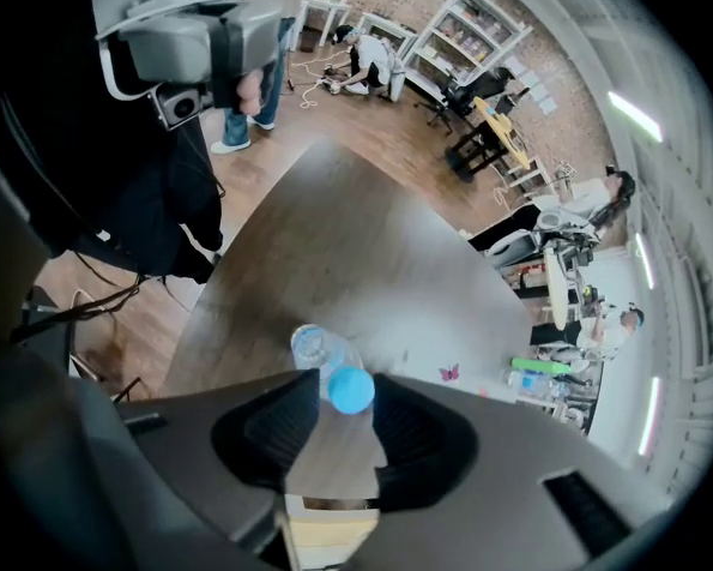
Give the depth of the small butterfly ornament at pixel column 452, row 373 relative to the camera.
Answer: 36.7 cm
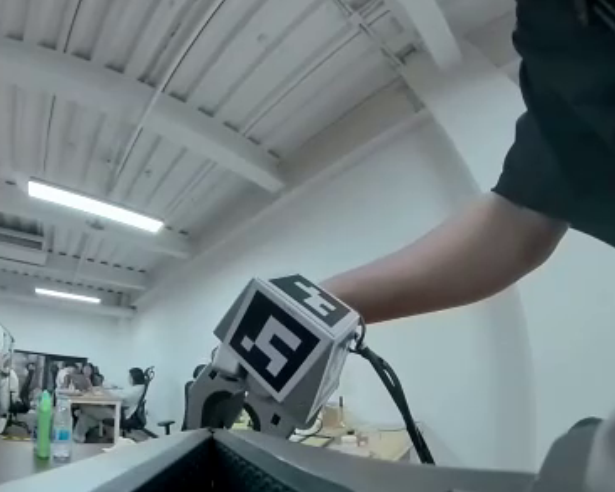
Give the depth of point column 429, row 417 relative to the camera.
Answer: 131.8 cm
